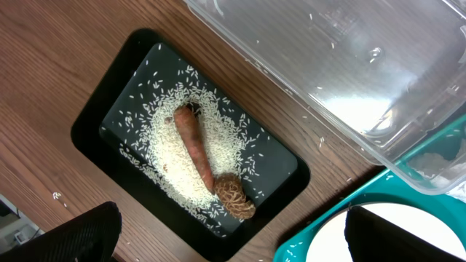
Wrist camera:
Query: In the picture, would the black tray at (109, 124) be moved right or left to get to the carrot stick at (194, 145)?
Result: right
Query: Advancing 8.5 centimetres: do the gripper fingertips pass the carrot stick at (194, 145)? True or false?
Result: false
